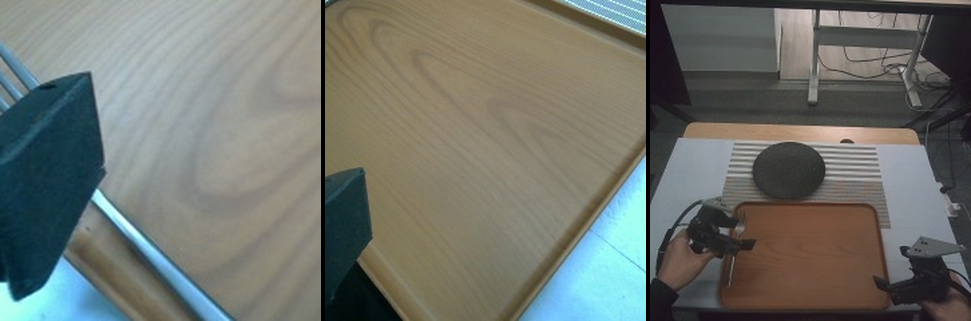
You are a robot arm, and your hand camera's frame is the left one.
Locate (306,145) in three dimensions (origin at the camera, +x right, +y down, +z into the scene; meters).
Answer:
(0.061, -0.006, 0.167)

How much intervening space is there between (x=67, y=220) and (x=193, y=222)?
0.070 m

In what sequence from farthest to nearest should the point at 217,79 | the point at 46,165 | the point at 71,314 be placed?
1. the point at 217,79
2. the point at 71,314
3. the point at 46,165

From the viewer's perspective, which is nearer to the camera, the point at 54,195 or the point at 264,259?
the point at 54,195

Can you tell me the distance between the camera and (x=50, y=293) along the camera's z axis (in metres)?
0.151

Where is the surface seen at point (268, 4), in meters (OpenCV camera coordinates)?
(0.049, -0.072, 0.182)

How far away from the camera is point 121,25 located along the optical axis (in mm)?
173

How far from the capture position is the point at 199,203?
15.8cm

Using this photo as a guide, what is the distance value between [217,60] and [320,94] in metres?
0.048

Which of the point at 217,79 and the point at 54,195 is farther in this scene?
the point at 217,79

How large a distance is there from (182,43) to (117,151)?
54mm

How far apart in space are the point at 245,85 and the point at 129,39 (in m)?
0.051

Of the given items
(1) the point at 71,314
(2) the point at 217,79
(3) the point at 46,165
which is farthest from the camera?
(2) the point at 217,79

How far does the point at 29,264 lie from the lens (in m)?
0.082

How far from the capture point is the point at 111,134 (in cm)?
16.2

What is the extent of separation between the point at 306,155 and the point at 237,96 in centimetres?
3.8

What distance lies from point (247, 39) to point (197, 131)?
4.9 cm

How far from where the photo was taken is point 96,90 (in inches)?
6.52

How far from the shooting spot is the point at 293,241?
15.7cm

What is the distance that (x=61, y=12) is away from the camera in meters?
0.172

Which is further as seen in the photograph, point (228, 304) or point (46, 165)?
point (228, 304)

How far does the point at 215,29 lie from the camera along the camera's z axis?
0.176 m

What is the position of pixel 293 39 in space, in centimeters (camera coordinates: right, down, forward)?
(6.0, -5.5, 17.9)
